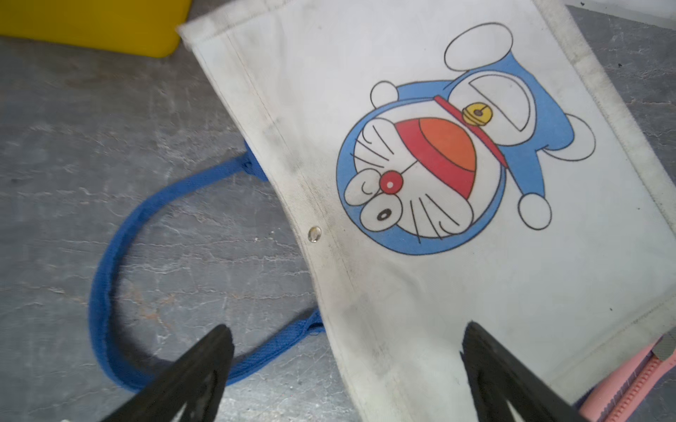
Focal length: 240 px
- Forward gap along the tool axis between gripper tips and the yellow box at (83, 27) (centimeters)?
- about 16.6 centimeters
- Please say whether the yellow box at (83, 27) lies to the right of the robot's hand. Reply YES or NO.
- NO
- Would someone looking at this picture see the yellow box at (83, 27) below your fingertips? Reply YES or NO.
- NO
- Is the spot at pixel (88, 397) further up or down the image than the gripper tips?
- down
